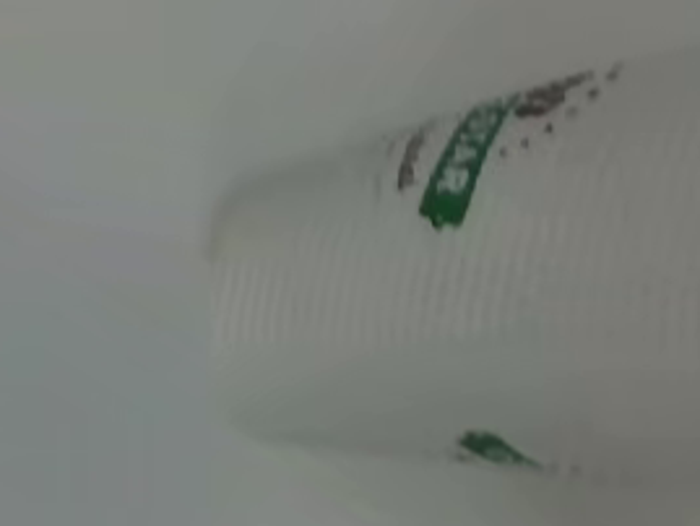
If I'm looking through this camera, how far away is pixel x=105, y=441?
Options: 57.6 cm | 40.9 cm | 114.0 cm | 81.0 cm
40.9 cm
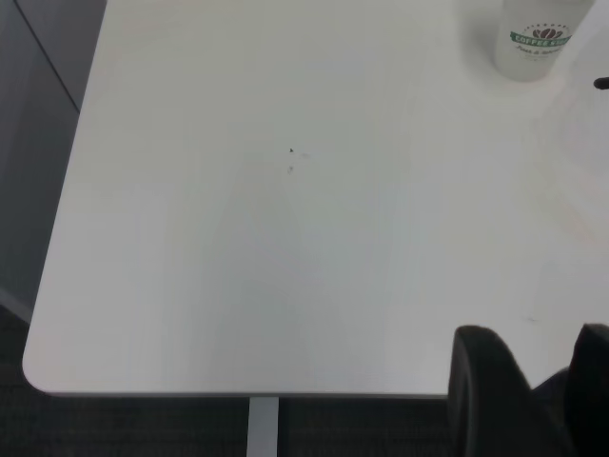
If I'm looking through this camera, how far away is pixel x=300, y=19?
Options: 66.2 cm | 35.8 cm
66.2 cm
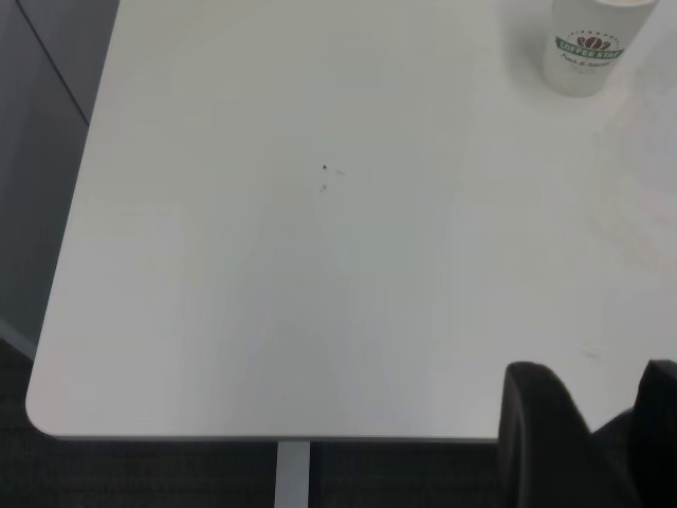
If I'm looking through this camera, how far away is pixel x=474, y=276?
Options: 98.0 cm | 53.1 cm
53.1 cm
